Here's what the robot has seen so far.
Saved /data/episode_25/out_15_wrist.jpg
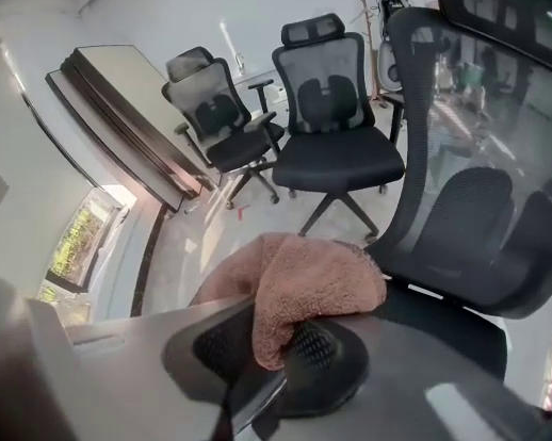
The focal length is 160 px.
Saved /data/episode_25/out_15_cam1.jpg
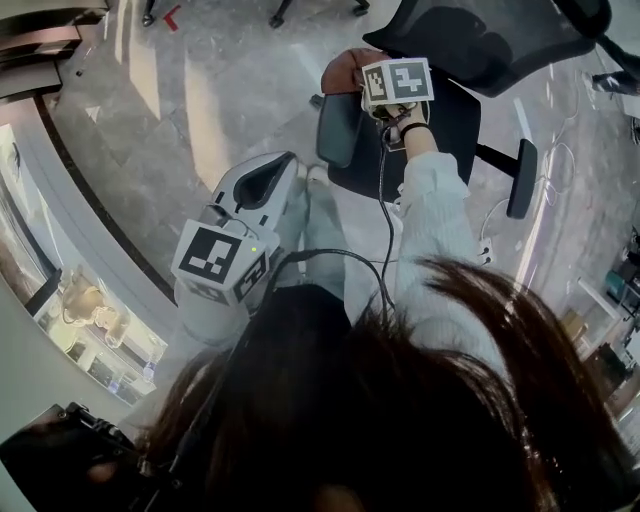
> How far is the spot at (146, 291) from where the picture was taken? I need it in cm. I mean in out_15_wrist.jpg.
Estimated at 112.5 cm.
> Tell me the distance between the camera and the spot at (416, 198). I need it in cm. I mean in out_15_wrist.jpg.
Approximately 23.0 cm.
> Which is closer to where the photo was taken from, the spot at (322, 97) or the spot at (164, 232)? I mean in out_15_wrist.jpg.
The spot at (322, 97) is closest.
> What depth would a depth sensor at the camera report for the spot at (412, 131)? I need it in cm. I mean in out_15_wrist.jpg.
It's roughly 20.2 cm from the lens.
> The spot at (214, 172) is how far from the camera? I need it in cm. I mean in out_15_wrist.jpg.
Looks like 160.5 cm.
